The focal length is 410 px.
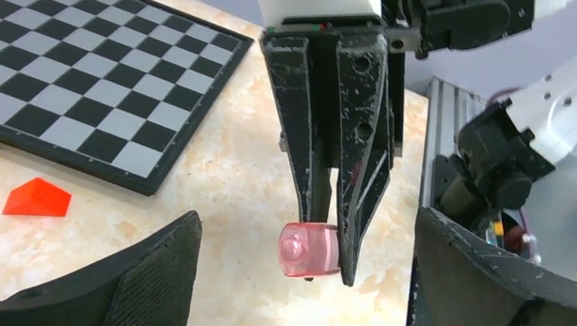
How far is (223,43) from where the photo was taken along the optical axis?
0.580m

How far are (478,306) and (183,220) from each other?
9.0 cm

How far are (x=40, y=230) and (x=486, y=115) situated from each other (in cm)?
43.1

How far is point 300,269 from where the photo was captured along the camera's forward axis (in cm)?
17.2

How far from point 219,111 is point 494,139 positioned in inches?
12.54

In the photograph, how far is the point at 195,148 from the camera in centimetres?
46.4

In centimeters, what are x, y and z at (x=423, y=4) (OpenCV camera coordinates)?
(8.4, -9.9, 24.8)

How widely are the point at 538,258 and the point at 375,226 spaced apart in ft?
0.683

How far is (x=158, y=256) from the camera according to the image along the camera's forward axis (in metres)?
0.108

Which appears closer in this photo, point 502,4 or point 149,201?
point 502,4

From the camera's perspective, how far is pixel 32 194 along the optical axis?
0.356m

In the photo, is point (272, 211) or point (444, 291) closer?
point (444, 291)

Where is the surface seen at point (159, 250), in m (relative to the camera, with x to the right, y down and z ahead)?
(-0.034, 0.023, 0.108)

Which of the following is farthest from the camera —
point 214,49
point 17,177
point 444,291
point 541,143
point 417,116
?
point 417,116

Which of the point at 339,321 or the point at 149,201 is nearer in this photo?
the point at 339,321

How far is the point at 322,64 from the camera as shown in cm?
19.7

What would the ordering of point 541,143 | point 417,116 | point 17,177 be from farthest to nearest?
point 417,116, point 17,177, point 541,143

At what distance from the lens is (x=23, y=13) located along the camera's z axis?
1.677ft

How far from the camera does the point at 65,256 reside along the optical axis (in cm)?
34.7

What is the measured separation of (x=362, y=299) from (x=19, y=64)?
43.8 cm

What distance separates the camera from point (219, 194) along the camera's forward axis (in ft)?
1.413

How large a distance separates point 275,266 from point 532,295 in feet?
1.099

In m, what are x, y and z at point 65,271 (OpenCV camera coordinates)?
(-0.182, 0.089, 0.340)
